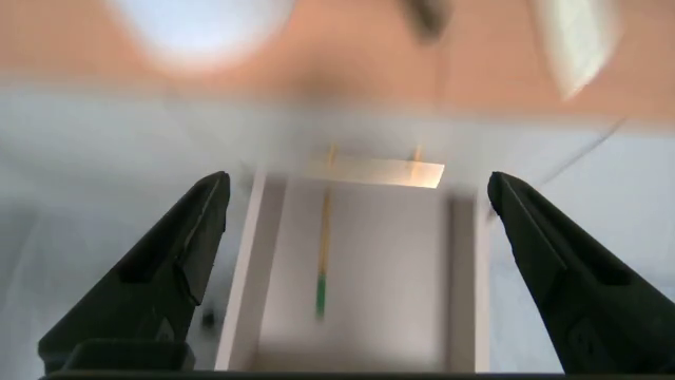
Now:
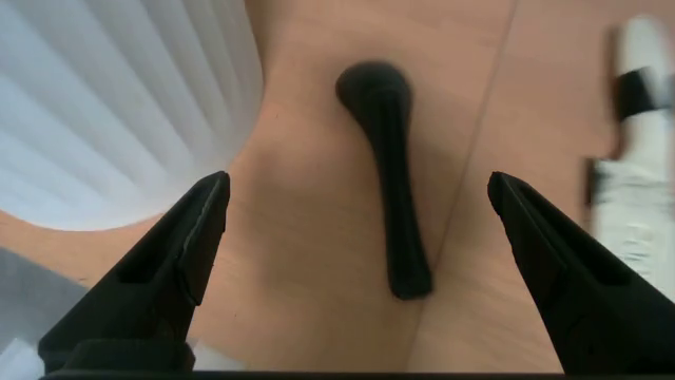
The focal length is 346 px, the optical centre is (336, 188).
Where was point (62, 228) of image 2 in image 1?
[210, 75]
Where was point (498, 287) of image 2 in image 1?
[475, 27]
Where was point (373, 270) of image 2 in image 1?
[400, 40]
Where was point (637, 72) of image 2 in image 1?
out of view
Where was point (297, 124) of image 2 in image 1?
out of view
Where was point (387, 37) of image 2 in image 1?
out of view
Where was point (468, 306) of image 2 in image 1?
[461, 40]
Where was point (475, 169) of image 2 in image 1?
out of view
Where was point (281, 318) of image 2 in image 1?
[357, 77]
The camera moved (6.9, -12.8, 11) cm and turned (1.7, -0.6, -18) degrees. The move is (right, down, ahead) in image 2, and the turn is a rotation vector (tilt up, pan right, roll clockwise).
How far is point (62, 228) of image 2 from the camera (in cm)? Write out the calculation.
Match in image 1: (210, 75)
Lens distortion: small
Corrected for the turn = (210, 75) rotated by (-1.7, 0.6, 18) degrees = (254, 54)
Disparity in x = 254 - 62 = 192 px
Pixels from centre = 254 - 336 = -82 px
Depth = (focal length × move right - pixels from centre × move ahead) / disparity = (346 × 6.9 - (-82) × 11) / 192 = (2387.4 - (-902)) / 192 = 3289.4 / 192 = 17.1 cm
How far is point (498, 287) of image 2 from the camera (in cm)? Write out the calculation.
Match in image 1: (475, 27)
Lens distortion: small
Corrected for the turn = (475, 27) rotated by (-1.7, 0.6, 18) degrees = (519, 89)
Disparity in y = 89 - 287 = -198 px
Pixels from centre = 89 - 188 = -99 px
Depth = (focal length × move down - pixels from centre × move ahead) / disparity = (346 × (-12.8) - (-99) × 11) / (-198) = (-4428.8 - (-1089)) / (-198) = -3339.8 / (-198) = 16.9 cm
